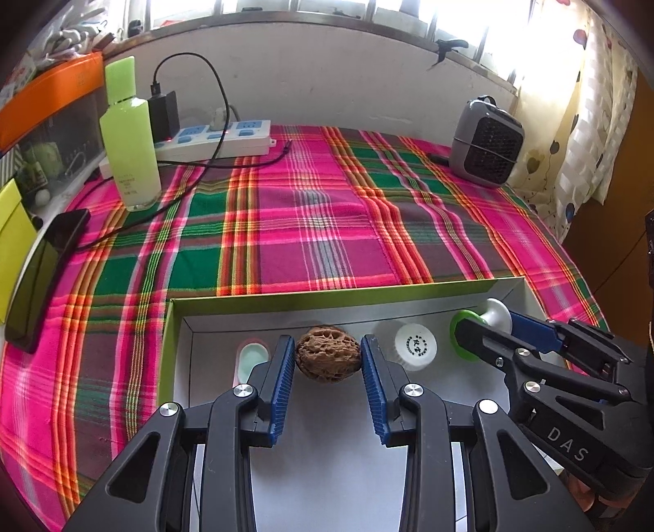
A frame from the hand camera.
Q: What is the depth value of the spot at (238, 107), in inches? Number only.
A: 14.6
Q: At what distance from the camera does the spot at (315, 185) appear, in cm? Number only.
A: 24.7
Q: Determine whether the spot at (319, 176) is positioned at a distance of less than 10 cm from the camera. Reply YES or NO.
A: NO.
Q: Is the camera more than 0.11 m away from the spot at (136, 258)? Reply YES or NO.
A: YES.
